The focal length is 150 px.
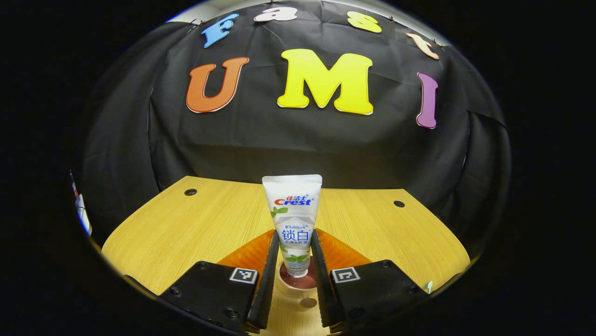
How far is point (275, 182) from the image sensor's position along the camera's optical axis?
10.5 cm

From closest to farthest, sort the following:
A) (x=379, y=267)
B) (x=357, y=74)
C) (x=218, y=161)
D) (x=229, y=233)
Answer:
1. (x=379, y=267)
2. (x=229, y=233)
3. (x=357, y=74)
4. (x=218, y=161)

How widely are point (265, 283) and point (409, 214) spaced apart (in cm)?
54.2

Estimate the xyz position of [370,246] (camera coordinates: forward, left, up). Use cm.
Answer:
(28.6, -18.0, -20.3)

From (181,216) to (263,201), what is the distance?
0.923ft

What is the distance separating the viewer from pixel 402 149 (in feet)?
1.674

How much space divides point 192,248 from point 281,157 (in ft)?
1.461

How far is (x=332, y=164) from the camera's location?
55.1 cm

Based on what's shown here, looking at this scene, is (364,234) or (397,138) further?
(397,138)

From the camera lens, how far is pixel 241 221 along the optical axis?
362mm

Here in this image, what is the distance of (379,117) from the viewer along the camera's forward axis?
47.0cm

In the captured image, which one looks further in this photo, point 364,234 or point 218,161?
point 218,161

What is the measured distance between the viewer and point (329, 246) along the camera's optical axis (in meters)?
0.108

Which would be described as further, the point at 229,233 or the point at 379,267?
the point at 229,233

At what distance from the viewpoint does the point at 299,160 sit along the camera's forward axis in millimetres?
552

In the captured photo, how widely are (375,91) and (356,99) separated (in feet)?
0.313

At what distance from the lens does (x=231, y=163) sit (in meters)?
0.567

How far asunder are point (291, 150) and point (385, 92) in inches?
18.23

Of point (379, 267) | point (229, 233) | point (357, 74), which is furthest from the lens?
point (357, 74)

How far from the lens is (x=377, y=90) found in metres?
0.430

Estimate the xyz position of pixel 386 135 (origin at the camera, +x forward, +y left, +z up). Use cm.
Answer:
(49.4, -35.3, 16.1)

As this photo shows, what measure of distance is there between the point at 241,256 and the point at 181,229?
0.341 meters

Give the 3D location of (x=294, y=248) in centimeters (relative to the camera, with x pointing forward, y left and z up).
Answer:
(12.7, 0.2, -8.4)
